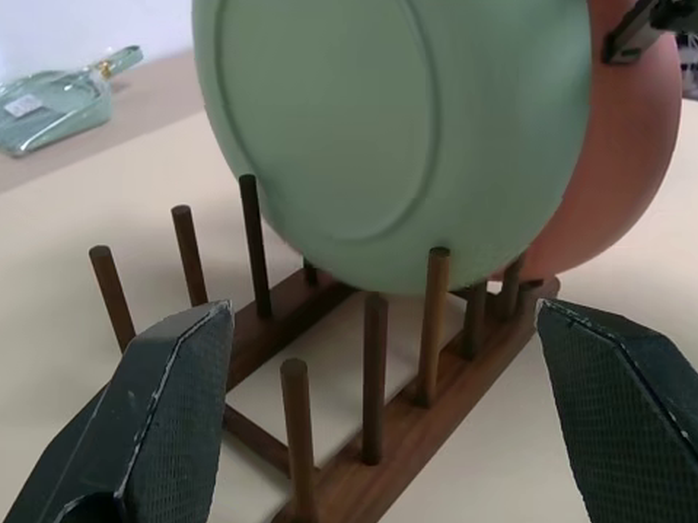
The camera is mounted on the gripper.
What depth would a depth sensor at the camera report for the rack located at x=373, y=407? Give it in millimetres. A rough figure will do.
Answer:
213 millimetres
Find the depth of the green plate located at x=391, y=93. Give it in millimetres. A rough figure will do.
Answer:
203 millimetres
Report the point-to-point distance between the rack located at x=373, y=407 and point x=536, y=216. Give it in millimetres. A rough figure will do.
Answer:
90 millimetres
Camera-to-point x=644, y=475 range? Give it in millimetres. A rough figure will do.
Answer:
70 millimetres
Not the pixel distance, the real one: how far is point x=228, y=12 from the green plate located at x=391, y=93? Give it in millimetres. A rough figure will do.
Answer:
89 millimetres
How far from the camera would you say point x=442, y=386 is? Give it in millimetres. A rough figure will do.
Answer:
262 millimetres
